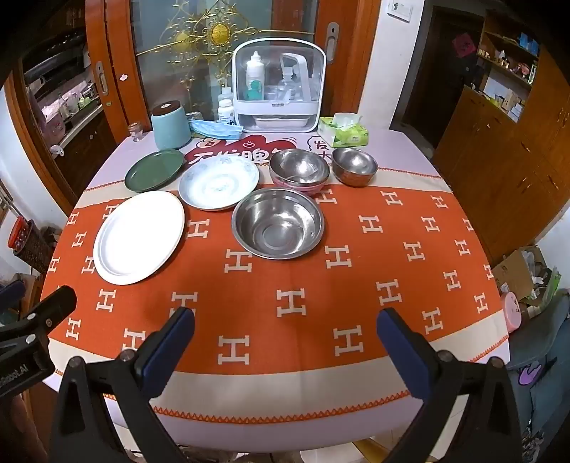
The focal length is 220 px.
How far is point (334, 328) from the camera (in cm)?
31.0
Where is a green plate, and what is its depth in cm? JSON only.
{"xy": [157, 167], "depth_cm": 49.1}
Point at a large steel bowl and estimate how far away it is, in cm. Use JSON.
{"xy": [298, 167], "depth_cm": 44.4}
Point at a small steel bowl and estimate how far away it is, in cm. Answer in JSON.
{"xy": [278, 224], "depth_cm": 40.9}
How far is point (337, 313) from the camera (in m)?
0.323
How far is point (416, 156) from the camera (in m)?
0.618
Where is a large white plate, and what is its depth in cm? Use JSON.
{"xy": [218, 182], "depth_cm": 46.1}
